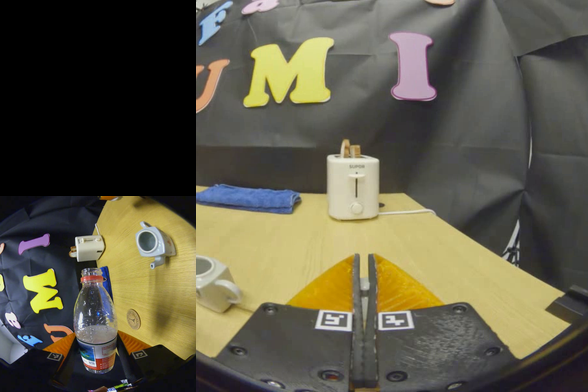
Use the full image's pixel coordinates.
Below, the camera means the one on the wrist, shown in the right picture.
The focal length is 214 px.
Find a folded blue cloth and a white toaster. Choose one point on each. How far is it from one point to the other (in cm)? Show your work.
Folded blue cloth: pixel (245, 197), depth ≈ 57.1 cm
White toaster: pixel (353, 186), depth ≈ 52.0 cm
Difference in the image plane ≈ 33.2 cm
Depth difference = 57.1 − 52.0 = 5.1 cm
Distance = √(difference in the image plane² + depth difference²) = √(33.2² + 5.1²) = 33.6 cm
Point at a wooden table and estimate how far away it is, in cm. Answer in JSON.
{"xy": [287, 249], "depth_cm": 35.1}
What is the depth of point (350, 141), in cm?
73.8
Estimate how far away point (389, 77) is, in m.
0.674
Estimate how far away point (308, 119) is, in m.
0.719
